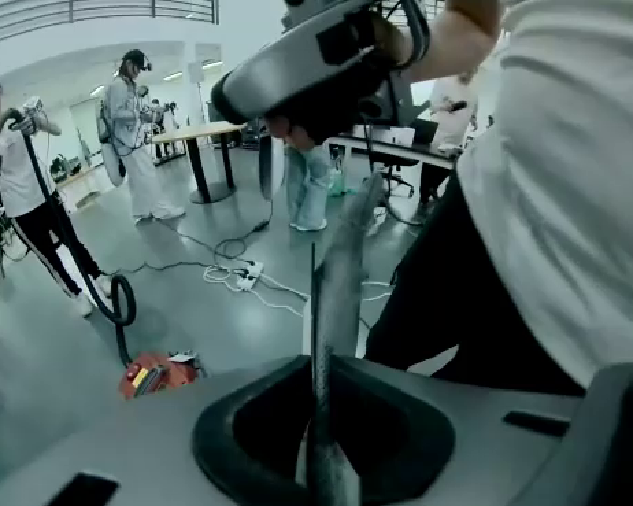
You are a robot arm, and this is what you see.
### Depth reading at point (292, 259)?
A. 157cm
B. 334cm
C. 73cm
A.

### depth check: point (181, 368) vs point (277, 295), which is farther
A. point (181, 368)
B. point (277, 295)
B.

### Point (255, 144) is how far from the camera?
A. 434cm
B. 220cm
A.

### How far would I have to move to get from point (292, 259) to point (410, 188) in a straight line?
A. 124cm
B. 34cm
C. 235cm
D. 65cm
C.

### What's the z-distance of point (278, 151) from the camera?
A. 37cm
B. 66cm
C. 20cm
D. 120cm
D.

### What's the distance from my viewpoint to point (410, 188)?
A. 293cm
B. 159cm
C. 538cm
A.

### What distance is point (224, 200) from the camera at?
A. 157cm
B. 106cm
C. 232cm
C.

### Next, the distance between point (181, 368) and point (278, 151).
A. 72cm
B. 43cm
C. 121cm
C.

